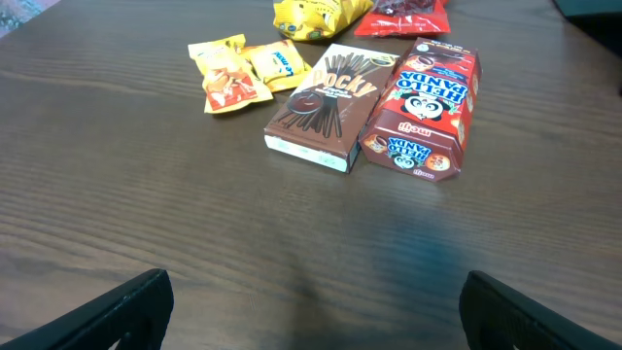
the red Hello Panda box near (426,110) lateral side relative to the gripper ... Right
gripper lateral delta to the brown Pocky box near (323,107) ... 0.9 cm right
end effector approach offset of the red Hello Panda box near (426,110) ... 17.5 cm
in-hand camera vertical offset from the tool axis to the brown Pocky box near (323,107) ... 0.3 cm up
